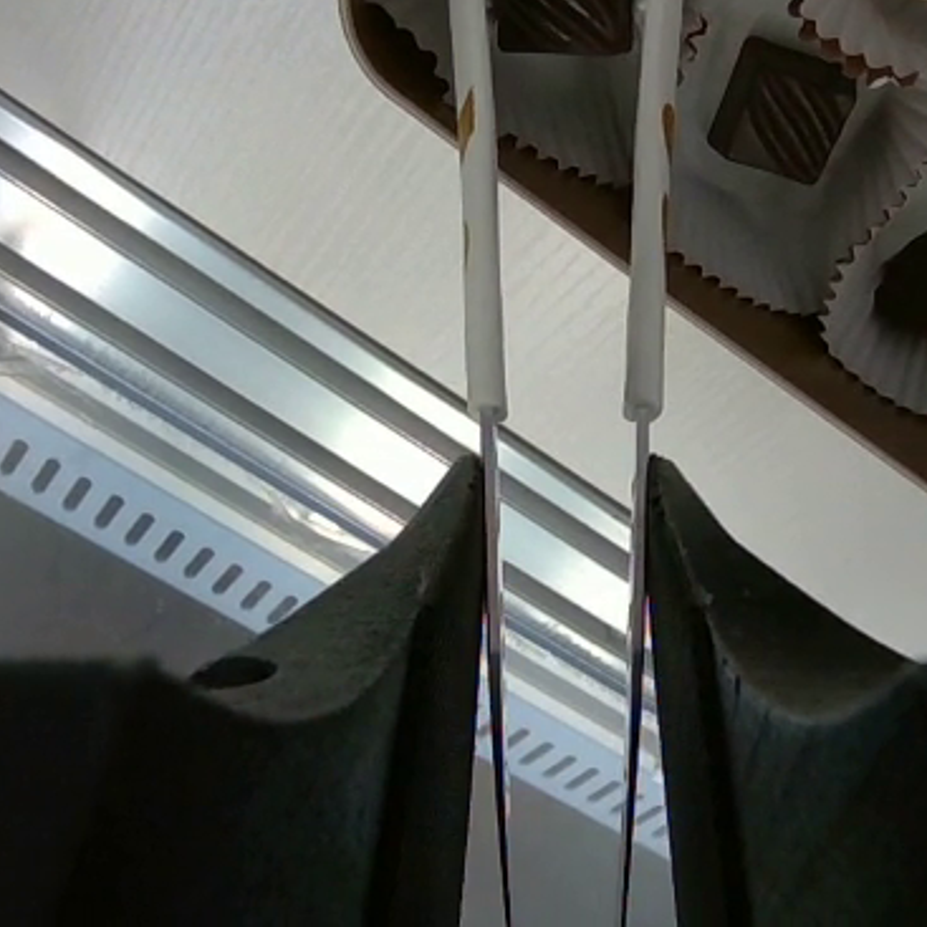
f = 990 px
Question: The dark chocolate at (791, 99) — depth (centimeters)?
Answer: I'd say 21.3 centimeters.

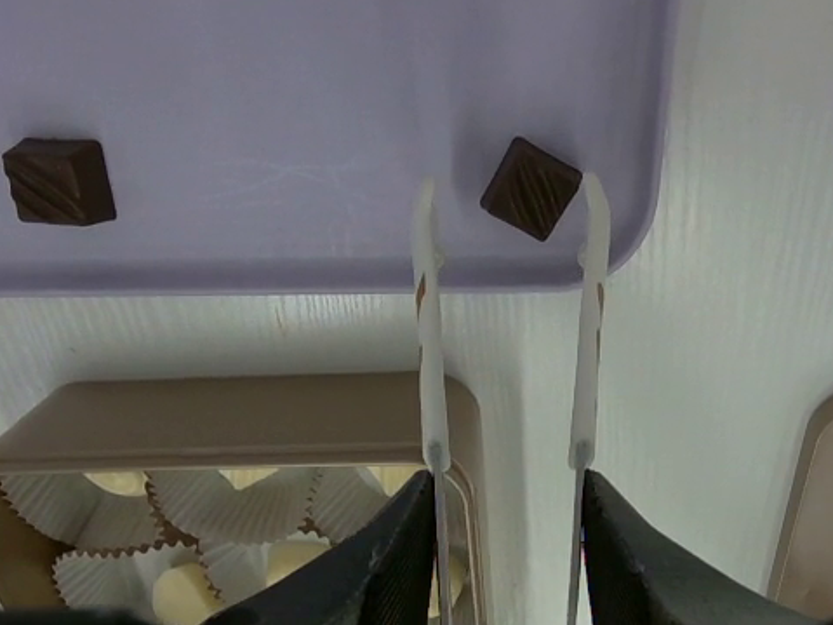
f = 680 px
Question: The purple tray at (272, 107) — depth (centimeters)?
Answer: I'd say 22.5 centimeters.

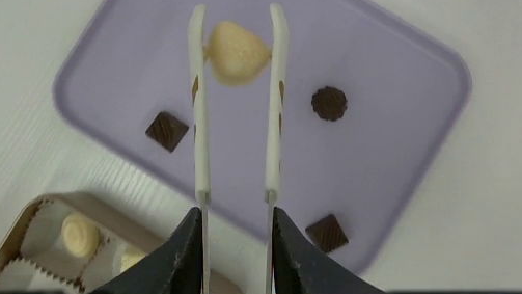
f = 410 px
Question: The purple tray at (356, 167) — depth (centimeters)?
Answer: I'd say 34.6 centimeters.

